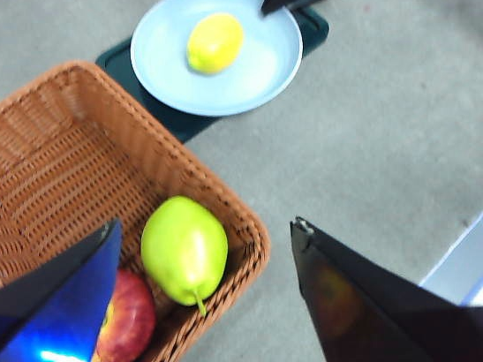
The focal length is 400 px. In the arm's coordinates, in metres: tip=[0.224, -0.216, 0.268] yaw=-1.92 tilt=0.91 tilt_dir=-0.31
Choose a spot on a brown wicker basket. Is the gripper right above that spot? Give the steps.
Brown wicker basket: pixel (33, 159)
Where the gripper would land: (223, 337)
Offset right in the image ~ -0.199 m
Offset up in the image ~ 0.172 m
Image right, in the arm's axes = (cos(yaw), sin(yaw)) = (cos(-1.92), sin(-1.92)) = (-0.342, -0.940)
Image up, in the arm's axes = (-sin(yaw), cos(yaw)) = (0.940, -0.342)
Move = offset right * image right + offset up * image up = -0.199 * (-0.342, -0.940) + 0.172 * (0.940, -0.342) = (0.230, 0.128) m
Goal = tip + move = (0.224, -0.216) + (0.230, 0.128) = (0.454, -0.088) m
Distance to move = sqrt(0.230**2 + 0.128**2) = 0.263 m
Lined up (within 0.02 m)? 0.263 >= 0.02, so no
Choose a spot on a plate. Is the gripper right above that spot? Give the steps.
Plate: pixel (270, 63)
Where the gripper would land: (223, 337)
Offset right in the image ~ 0.063 m
Offset up in the image ~ 0.297 m
Image right, in the arm's axes = (cos(yaw), sin(yaw)) = (cos(-1.92), sin(-1.92)) = (-0.342, -0.940)
Image up, in the arm's axes = (-sin(yaw), cos(yaw)) = (0.940, -0.342)
Move = offset right * image right + offset up * image up = 0.063 * (-0.342, -0.940) + 0.297 * (0.940, -0.342) = (0.258, -0.161) m
Goal = tip + move = (0.224, -0.216) + (0.258, -0.161) = (0.482, -0.377) m
Distance to move = sqrt(0.258**2 + (-0.161)**2) = 0.304 m
Lined up (within 0.02 m)? 0.304 >= 0.02, so no
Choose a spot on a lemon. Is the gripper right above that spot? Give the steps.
Lemon: pixel (215, 41)
Where the gripper would land: (223, 337)
Offset right in the image ~ -0.001 m
Offset up in the image ~ 0.285 m
Image right, in the arm's axes = (cos(yaw), sin(yaw)) = (cos(-1.92), sin(-1.92)) = (-0.342, -0.940)
Image up, in the arm's axes = (-sin(yaw), cos(yaw)) = (0.940, -0.342)
Move = offset right * image right + offset up * image up = -0.001 * (-0.342, -0.940) + 0.285 * (0.940, -0.342) = (0.268, -0.097) m
Goal = tip + move = (0.224, -0.216) + (0.268, -0.097) = (0.492, -0.313) m
Distance to move = sqrt(0.268**2 + (-0.097)**2) = 0.285 m
Lined up (within 0.02 m)? 0.285 >= 0.02, so no
